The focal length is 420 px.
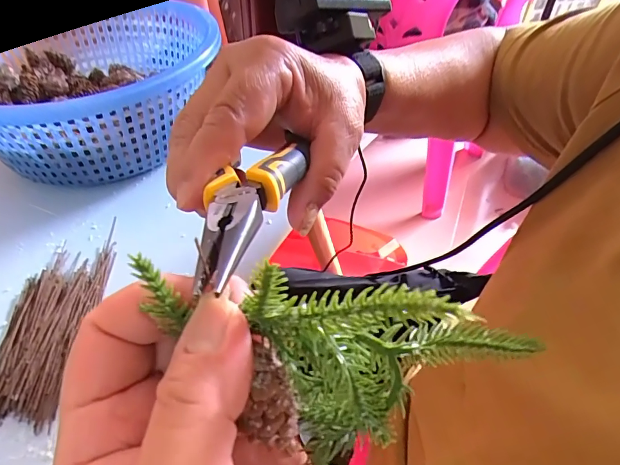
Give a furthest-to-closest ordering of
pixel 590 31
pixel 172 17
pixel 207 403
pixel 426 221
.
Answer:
pixel 426 221 > pixel 172 17 > pixel 590 31 > pixel 207 403

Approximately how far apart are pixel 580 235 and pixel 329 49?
6.86 inches

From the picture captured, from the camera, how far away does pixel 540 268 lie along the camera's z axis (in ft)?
0.899

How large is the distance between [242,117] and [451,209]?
4.455 ft

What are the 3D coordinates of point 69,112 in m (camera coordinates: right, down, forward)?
(-0.188, -0.094, 0.315)

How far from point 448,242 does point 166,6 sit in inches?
47.99

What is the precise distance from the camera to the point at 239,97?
0.579 feet

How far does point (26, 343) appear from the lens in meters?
0.265

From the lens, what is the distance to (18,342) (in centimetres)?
26.6

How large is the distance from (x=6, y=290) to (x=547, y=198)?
0.394 metres

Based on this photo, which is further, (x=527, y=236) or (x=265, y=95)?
(x=527, y=236)

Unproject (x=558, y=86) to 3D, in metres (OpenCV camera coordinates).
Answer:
(0.154, -0.092, 0.281)

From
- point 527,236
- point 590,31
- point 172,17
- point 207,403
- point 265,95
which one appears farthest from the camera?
point 172,17

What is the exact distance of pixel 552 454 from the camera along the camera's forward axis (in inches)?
8.49

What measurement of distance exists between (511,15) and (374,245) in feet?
2.292

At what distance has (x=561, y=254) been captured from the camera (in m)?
0.258

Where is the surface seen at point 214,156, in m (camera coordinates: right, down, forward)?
(-0.040, -0.032, 0.173)

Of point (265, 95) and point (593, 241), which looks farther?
point (593, 241)

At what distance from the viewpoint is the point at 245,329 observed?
0.108 metres

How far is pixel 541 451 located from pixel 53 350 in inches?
11.36

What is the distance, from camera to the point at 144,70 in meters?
0.523

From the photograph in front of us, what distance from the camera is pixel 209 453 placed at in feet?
0.298

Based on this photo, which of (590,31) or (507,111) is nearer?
(590,31)
